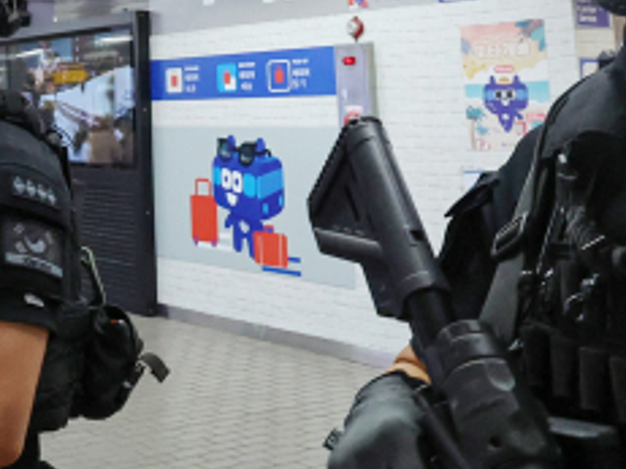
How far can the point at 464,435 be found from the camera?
0.78m

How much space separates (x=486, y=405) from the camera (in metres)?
0.77

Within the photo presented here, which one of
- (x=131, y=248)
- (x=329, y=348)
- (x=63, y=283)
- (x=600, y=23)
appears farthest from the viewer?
(x=131, y=248)

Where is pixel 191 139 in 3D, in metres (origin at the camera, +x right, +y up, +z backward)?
(-0.88, 0.70, -7.78)

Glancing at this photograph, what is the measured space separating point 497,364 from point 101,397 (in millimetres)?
1239

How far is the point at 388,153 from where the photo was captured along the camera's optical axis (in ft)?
3.40

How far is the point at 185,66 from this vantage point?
7.79 meters

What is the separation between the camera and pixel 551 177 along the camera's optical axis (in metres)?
0.96

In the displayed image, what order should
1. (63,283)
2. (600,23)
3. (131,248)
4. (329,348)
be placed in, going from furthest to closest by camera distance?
(131,248)
(329,348)
(600,23)
(63,283)

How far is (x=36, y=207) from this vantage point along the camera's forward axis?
1.66m

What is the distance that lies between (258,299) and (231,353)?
0.45 meters

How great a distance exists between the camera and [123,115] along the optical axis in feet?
27.2

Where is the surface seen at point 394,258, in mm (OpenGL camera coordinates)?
(74, -21, -963)

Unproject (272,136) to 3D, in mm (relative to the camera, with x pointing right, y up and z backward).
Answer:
(-263, 651, -7038)

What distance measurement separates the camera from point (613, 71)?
0.97m

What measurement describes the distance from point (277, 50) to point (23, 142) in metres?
5.28

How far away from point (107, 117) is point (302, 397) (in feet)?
11.4

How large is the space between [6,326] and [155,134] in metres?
6.64

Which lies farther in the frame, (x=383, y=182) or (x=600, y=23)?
(x=600, y=23)

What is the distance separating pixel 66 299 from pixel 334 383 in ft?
15.1

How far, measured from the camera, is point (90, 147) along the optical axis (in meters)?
8.68

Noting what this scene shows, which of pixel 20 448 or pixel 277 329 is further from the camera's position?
pixel 277 329
